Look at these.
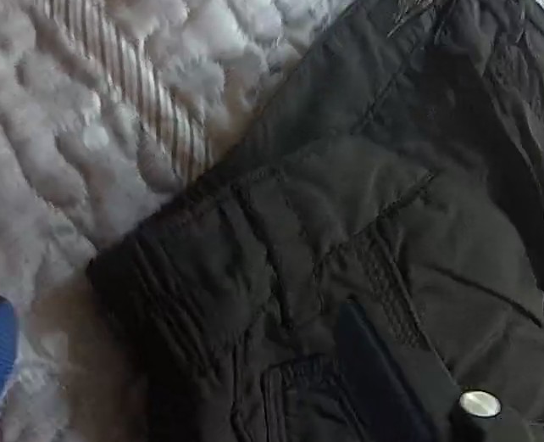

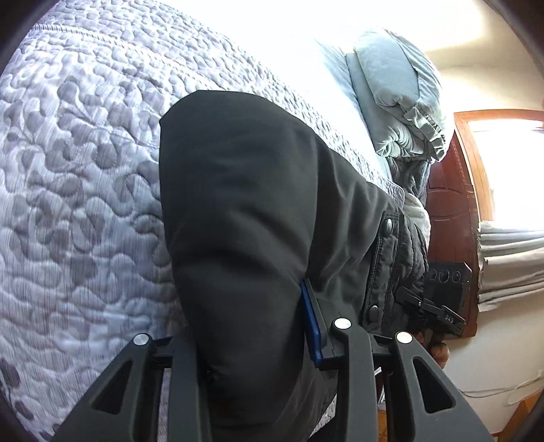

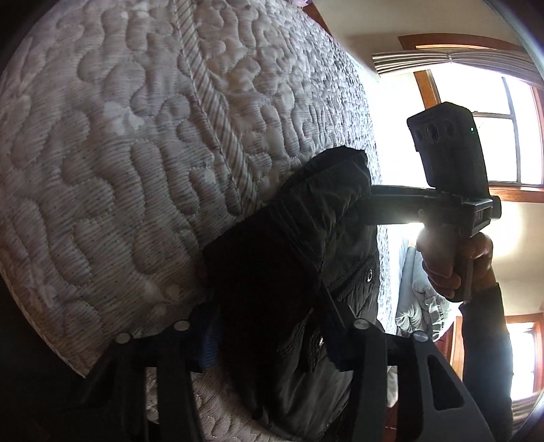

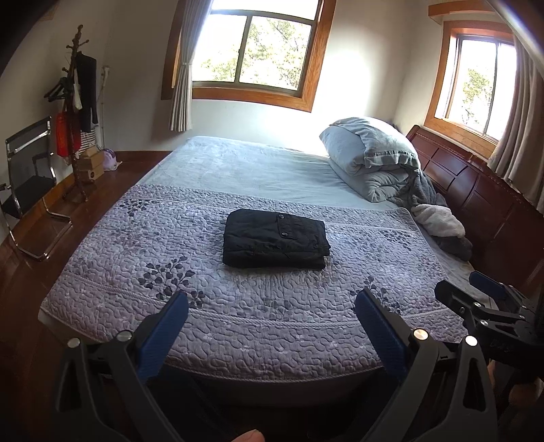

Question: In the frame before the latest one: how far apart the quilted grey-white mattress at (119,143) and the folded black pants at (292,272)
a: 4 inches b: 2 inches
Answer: a

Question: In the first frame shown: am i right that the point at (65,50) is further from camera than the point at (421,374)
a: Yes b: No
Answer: a

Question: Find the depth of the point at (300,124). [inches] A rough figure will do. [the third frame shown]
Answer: 6 inches

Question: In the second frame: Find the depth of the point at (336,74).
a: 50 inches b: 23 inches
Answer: b

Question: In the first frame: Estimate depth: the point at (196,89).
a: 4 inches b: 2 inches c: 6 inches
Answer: c

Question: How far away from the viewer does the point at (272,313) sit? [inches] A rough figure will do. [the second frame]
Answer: 3 inches

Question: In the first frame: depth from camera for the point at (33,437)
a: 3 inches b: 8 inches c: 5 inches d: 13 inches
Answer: c

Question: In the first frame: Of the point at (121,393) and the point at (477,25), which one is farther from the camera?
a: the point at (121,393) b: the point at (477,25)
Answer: b

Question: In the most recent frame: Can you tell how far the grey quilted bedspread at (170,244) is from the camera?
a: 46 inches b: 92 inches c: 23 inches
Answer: c

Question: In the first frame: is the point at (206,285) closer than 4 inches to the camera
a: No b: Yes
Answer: a

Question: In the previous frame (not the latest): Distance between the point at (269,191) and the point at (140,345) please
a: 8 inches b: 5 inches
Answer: b

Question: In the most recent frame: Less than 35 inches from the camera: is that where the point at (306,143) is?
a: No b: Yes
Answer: a

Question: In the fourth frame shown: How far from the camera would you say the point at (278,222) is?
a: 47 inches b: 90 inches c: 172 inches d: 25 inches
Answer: d

